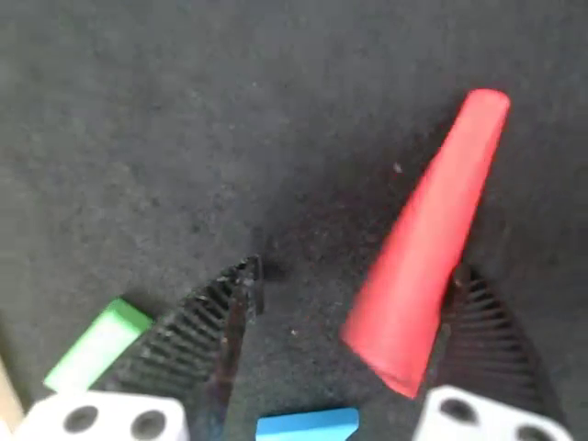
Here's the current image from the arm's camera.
**Question:** Determine the additional camera distance of the surface at (409, 404) over the surface at (85, 37). A rough figure will do. Use a full sentence.
**Answer:** The depth gap between the surface at (85, 37) and the farther surface at (409, 404) is 4 cm.

**Question:** What distance is the surface at (541, 92) from the camera at? A rough figure will do. Use a full sentence.
**Answer:** Looking through the camera, the surface at (541, 92) is about 10 cm away.

**Question:** If I'm looking through this camera, how far away is the surface at (310, 19)? A rough figure will do. Use a full sentence.
**Answer:** Looking through the camera, the surface at (310, 19) is about 9 cm away.

